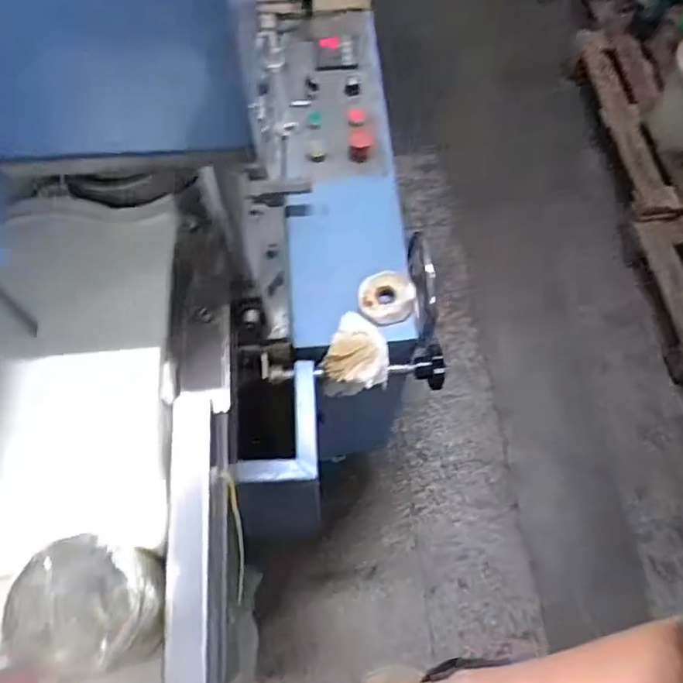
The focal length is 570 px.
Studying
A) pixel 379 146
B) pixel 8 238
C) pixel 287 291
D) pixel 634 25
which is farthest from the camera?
pixel 634 25

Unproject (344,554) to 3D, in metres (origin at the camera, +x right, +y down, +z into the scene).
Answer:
(0.008, 0.475, 1.282)

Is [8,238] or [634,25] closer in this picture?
[8,238]

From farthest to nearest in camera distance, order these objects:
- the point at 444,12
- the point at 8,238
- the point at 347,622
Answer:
the point at 444,12 > the point at 347,622 > the point at 8,238

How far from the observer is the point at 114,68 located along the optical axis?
0.518 metres

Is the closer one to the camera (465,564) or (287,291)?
(287,291)

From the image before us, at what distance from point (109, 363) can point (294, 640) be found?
95.6 cm

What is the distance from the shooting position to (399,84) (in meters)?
1.702

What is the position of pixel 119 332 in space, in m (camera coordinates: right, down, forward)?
(-0.219, -0.009, 0.566)

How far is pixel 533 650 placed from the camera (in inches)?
47.16

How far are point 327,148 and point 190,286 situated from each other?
0.399m

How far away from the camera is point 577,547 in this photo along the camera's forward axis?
133.0 cm

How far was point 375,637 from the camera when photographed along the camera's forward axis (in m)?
1.235

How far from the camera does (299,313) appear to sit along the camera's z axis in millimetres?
875

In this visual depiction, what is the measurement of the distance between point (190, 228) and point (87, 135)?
0.121 metres

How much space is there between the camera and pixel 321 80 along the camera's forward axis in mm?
935

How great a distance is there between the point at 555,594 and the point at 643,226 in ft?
4.019

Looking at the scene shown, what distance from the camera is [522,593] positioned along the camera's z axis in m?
1.225

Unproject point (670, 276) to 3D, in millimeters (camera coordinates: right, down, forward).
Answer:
(965, -192, 1683)

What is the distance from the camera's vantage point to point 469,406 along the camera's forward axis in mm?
1419

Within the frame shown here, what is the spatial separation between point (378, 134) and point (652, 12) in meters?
1.817

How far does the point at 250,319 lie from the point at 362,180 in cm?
34.9

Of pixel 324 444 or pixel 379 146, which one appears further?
pixel 324 444
